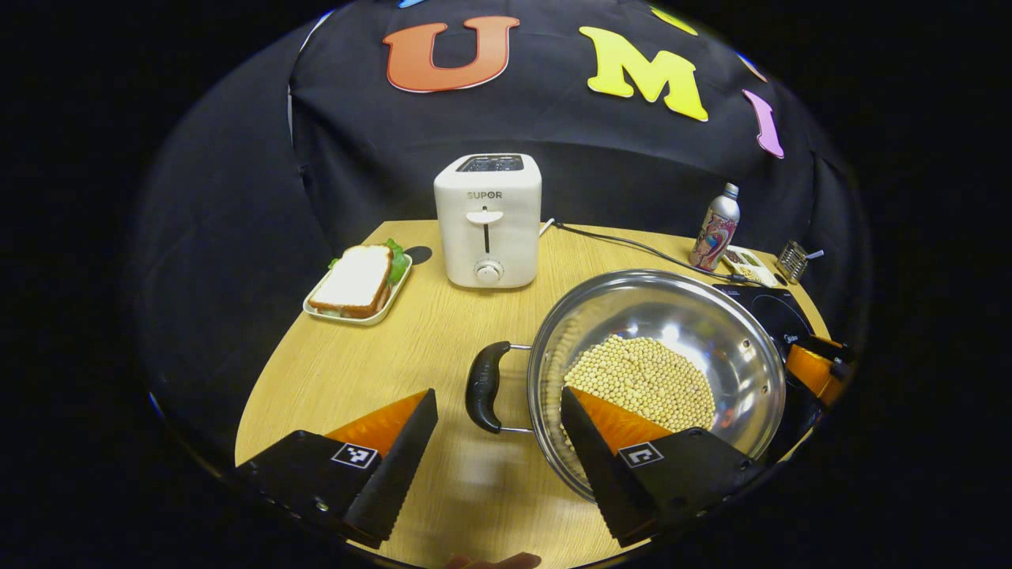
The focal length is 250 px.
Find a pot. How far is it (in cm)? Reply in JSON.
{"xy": [637, 303], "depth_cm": 23.4}
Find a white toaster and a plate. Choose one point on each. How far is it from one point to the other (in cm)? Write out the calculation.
White toaster: at (486, 186), depth ≈ 22.5 cm
Plate: at (311, 310), depth ≈ 25.5 cm
Offset across the image ≈ 27.2 cm
Depth offset = 25.5 - 22.5 = 3.0 cm
Distance = √(offset across the image² + depth offset²) = √(27.2² + 3.0²) = 27.4 cm
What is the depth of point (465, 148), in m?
0.45
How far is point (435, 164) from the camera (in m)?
0.47
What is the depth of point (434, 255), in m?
0.38
